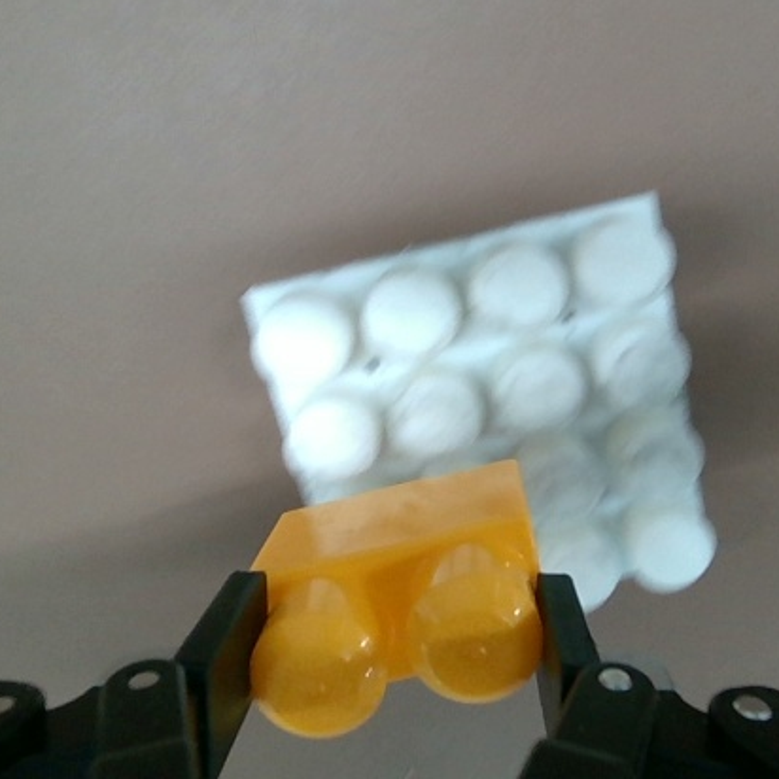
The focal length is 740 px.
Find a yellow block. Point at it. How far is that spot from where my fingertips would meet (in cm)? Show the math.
Where the fingertips would meet: at (400, 610), depth ≈ 16.4 cm
Yellow block: at (399, 581), depth ≈ 15.7 cm
Ahead = object depth - fingertip depth = 15.7 - 16.4 = -0.7 cm
Right of the fingertips ≈ 0.0 cm
Down from the fingertips ≈ -0.9 cm
Distance = √(ahead² + right² + down²) = √((-0.7)² + 0.0² + (-0.9)²) = 1.1 cm
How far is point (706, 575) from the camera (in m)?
0.264
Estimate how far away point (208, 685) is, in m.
0.121
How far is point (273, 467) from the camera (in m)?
0.242
